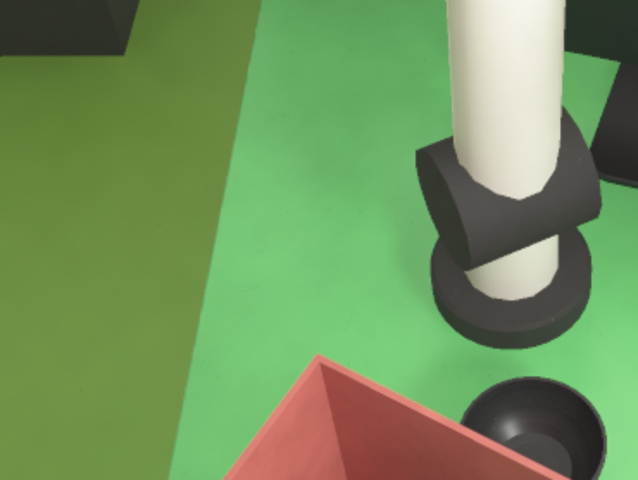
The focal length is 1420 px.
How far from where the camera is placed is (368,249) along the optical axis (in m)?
1.278

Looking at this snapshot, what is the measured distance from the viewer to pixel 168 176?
8.196 ft

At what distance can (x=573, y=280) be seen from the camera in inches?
46.70

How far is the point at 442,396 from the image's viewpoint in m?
1.177

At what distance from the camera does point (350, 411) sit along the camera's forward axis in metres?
0.981

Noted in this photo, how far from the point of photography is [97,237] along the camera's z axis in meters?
2.436

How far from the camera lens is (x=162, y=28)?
2.729 m

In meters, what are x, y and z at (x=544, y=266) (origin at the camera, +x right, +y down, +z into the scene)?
(0.184, 0.022, 1.162)

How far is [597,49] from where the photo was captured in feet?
4.171

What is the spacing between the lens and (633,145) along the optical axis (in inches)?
51.07
